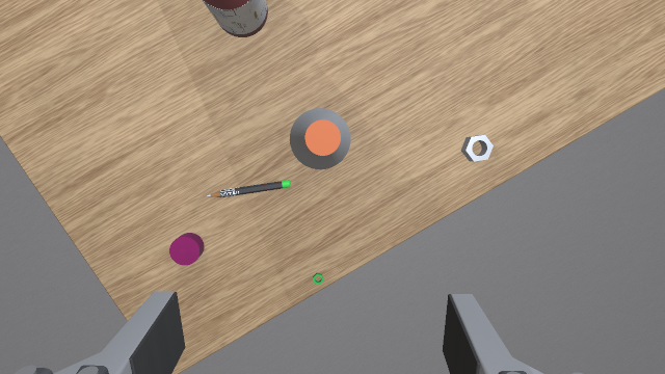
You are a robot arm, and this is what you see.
1. Estimate the camera's range to the pencil @ (x=251, y=189). (in cm)
About 51.5 cm.
2. closer to camera: the cylinder @ (x=186, y=248) or the bottle @ (x=320, y=138)?
The bottle.
3. Say the depth of the nut @ (x=318, y=282). (in cm)
About 53.8 cm.
4. Length of the straight line joining the spot at (x=396, y=320) and the nut @ (x=318, y=282), in cm?
About 81.1 cm.
5. How far does the camera sit from the spot at (x=75, y=281), in cm?
About 118.3 cm.
6. Could you check which is nearer to the camera, the spot at (x=196, y=368) or the spot at (x=9, y=127)?
The spot at (x=9, y=127).
7. The spot at (x=396, y=320) — depth, in cm?
About 126.3 cm.
